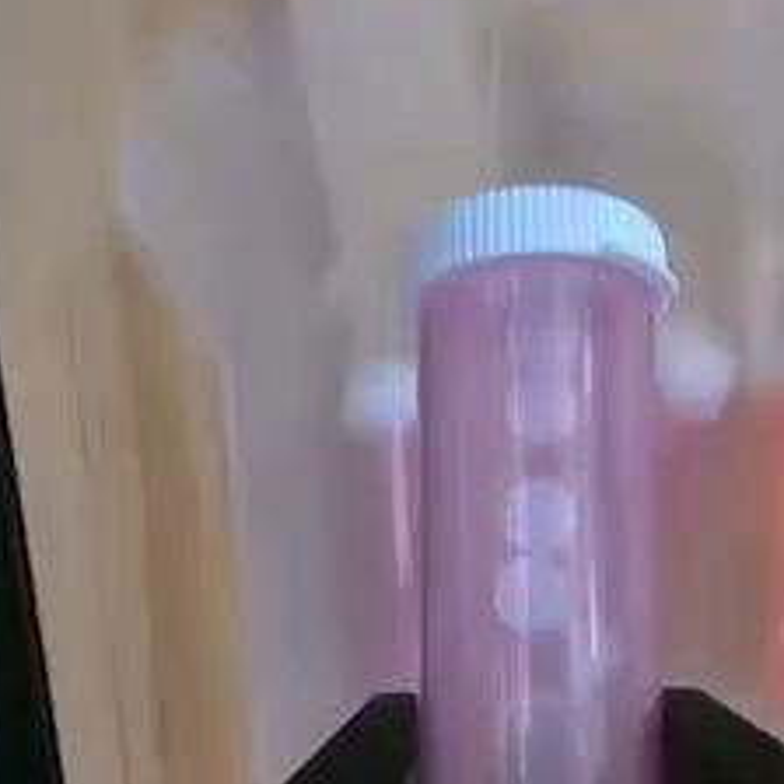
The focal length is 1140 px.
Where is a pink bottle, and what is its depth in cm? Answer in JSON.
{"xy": [547, 281], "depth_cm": 10.0}
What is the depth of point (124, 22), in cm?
26.4
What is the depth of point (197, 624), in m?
0.263
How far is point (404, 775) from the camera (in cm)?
8.6
